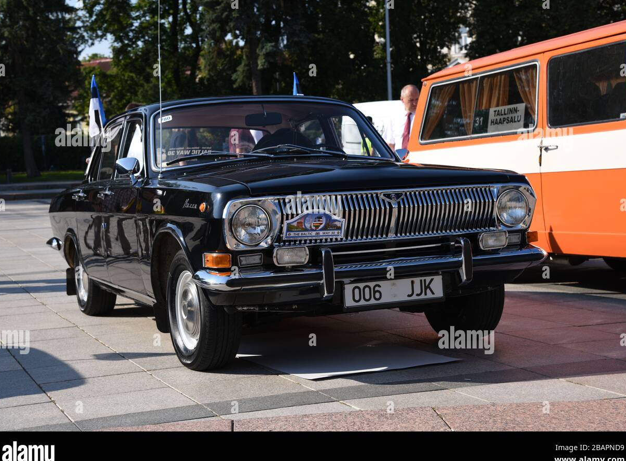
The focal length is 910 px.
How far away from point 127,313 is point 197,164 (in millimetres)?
2684

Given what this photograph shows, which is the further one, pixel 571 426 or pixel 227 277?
pixel 227 277

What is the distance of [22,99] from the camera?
4697cm

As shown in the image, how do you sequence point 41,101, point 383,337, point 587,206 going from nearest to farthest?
point 383,337, point 587,206, point 41,101

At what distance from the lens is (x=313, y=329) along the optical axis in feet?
24.4

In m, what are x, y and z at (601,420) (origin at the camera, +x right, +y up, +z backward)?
(1.39, -0.92, -4.38)

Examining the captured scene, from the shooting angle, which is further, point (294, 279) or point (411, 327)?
point (411, 327)

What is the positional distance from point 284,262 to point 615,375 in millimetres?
2098

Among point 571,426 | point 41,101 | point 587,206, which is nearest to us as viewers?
point 571,426

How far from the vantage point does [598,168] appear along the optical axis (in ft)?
27.7

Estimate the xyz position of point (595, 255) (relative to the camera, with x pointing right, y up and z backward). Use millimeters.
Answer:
(2689, -242, -8632)

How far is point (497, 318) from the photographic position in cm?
645

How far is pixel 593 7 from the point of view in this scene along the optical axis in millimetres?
39048

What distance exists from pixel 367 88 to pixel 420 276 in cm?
4068

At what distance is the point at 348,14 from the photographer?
45487 millimetres

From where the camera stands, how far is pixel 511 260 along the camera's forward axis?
591 centimetres

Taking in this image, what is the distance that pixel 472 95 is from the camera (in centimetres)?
1047

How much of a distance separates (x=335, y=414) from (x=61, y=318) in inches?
177

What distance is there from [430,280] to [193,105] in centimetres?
238

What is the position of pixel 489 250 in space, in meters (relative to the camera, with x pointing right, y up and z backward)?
(1.15, -0.13, -5.94)

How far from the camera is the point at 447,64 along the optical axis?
1891 inches

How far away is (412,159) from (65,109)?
43.7m

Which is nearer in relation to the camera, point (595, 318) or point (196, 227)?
point (196, 227)
